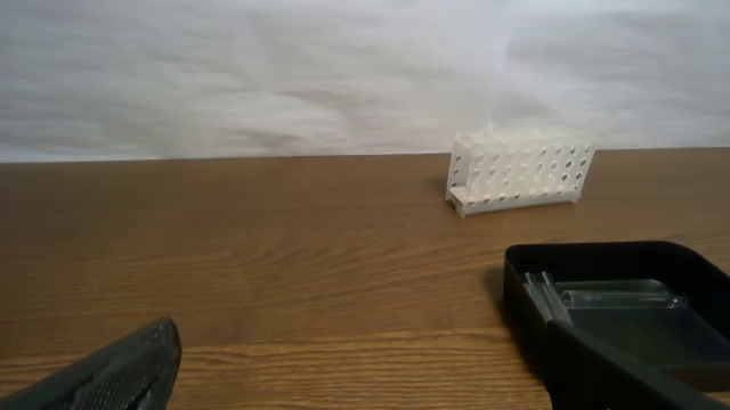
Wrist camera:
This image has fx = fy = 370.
Give an estimate of the overall length of the rack. Tell me briefly.
Answer: About 0.185 m, I think.
Who's farther from the camera here, the tray or the rack? Tell me briefly.
Answer: The rack, by depth.
Does the rack have a width larger than 0.048 m? (yes/no)
Answer: yes
If you stretched a string from the rack @ (521, 173) straight to the tray @ (622, 313), how long would it be? Tell me briefly.
Answer: About 0.194 m.
